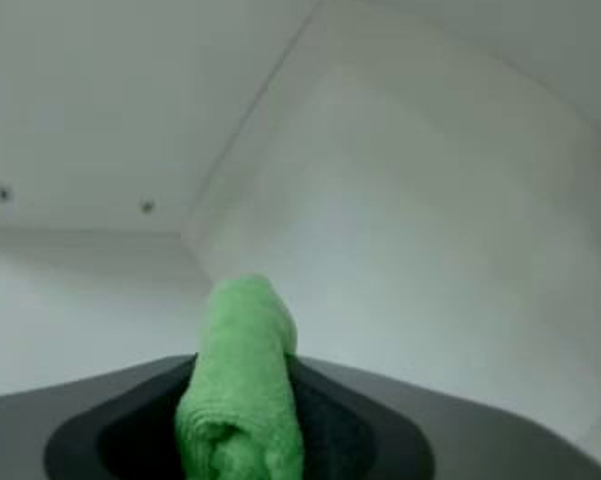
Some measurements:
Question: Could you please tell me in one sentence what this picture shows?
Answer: A rolled-up green fabric item sits between the dark jaws of a gripper, with plain pale surfaces behind it.

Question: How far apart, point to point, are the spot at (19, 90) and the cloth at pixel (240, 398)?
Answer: around 19.7 centimeters

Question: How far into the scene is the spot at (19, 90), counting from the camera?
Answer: around 9.5 centimeters

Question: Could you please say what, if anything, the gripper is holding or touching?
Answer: It is holding a rolled green cloth.

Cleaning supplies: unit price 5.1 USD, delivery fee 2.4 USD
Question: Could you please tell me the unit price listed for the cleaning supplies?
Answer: 5.1 USD

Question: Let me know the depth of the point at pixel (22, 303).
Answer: around 12.0 centimeters

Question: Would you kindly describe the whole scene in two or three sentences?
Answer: A dark gripper at the bottom of the view has a fuzzy green rolled cloth between its jaws. Behind it are plain, pale grey-white surfaces that meet at angled edges. Two small dark spots are visible on the surface at the left.

